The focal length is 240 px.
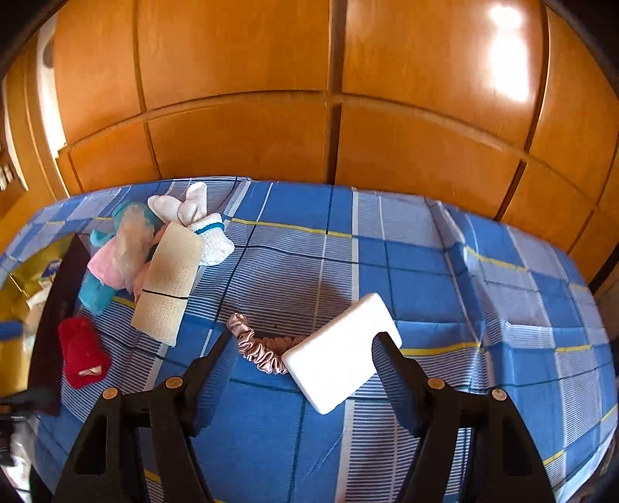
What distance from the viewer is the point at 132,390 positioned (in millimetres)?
156

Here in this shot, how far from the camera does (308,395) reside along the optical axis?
0.15 m

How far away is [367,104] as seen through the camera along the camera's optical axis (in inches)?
11.82

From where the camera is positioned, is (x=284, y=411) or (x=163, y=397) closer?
(x=163, y=397)

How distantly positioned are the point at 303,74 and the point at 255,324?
0.36 m

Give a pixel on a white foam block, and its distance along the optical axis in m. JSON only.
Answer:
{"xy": [341, 352], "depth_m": 0.167}

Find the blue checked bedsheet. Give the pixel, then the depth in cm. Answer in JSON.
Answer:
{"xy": [425, 279], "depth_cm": 26.2}

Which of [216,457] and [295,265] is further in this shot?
[295,265]

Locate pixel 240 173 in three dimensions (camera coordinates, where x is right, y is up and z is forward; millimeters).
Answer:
(-124, 191, 428)

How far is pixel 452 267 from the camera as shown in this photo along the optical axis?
0.27 m

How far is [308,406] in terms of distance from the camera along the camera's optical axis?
0.549ft

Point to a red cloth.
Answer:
[79,352]

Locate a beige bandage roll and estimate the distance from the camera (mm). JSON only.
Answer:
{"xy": [168, 282], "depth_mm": 182}

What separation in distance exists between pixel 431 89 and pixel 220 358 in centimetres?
43.0

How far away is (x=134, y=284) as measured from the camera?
0.20 meters

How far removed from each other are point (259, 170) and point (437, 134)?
333 mm

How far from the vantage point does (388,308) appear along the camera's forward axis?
234 millimetres

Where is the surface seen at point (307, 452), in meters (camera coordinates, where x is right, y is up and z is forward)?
(0.003, -0.136, 0.141)

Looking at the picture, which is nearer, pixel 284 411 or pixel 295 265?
pixel 284 411

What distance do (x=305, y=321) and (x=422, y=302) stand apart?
0.13 m

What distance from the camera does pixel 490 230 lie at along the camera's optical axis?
1.076 ft

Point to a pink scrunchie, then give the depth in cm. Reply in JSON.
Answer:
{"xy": [255, 348], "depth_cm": 16.9}
